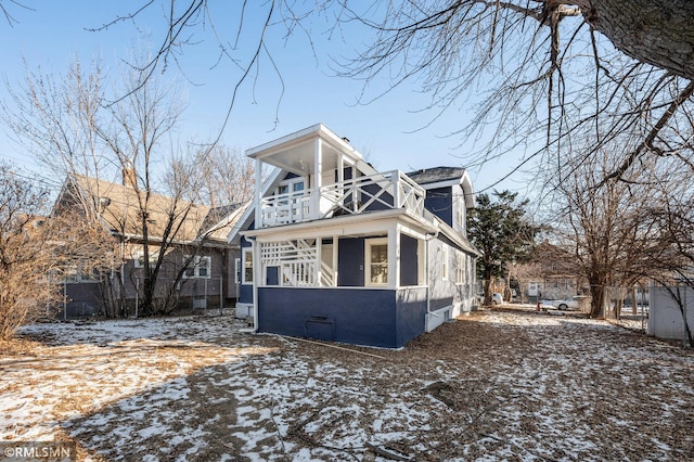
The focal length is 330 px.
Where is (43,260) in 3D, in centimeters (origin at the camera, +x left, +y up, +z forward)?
(740, -73, 816)

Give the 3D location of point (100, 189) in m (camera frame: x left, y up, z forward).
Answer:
(11.37, 1.92, 15.38)

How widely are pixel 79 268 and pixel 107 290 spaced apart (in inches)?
135

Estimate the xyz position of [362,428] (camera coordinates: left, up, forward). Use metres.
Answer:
(-0.18, -2.27, 3.84)

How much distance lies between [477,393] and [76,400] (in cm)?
565

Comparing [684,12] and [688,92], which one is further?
[688,92]

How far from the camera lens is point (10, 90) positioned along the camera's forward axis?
11555 mm

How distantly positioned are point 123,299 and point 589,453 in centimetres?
1585

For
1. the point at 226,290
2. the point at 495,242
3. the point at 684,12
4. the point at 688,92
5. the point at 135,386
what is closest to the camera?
the point at 684,12

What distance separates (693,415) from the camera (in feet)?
14.1

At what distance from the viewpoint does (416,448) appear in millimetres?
3428

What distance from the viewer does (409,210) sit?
7594mm

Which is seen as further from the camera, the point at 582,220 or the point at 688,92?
the point at 582,220

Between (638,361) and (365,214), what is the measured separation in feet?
21.6

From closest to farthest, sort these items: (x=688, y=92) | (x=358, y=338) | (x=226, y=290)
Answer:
(x=688, y=92), (x=358, y=338), (x=226, y=290)

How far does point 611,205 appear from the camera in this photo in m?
11.8

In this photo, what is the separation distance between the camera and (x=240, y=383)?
539 centimetres

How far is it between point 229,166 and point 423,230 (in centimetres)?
1727

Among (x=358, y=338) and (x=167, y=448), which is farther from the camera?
(x=358, y=338)

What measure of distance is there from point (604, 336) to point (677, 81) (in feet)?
30.6

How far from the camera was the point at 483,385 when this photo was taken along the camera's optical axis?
5328mm

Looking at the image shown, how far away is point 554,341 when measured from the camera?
9312mm

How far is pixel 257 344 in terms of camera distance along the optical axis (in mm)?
8352
